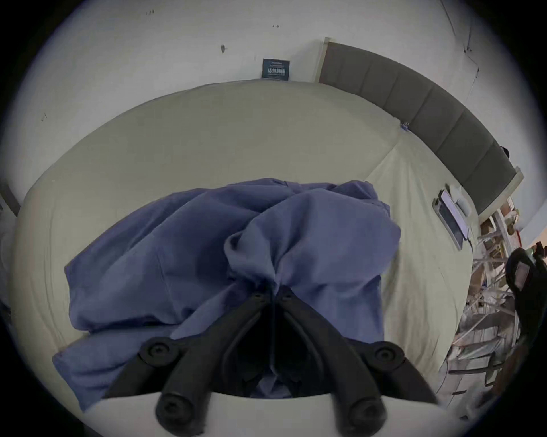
point (381, 324) camera depth ... 4.7 inches.
point (349, 325) distance from viewpoint ... 4.6 inches.
point (212, 89) depth estimate ... 17.4 inches.
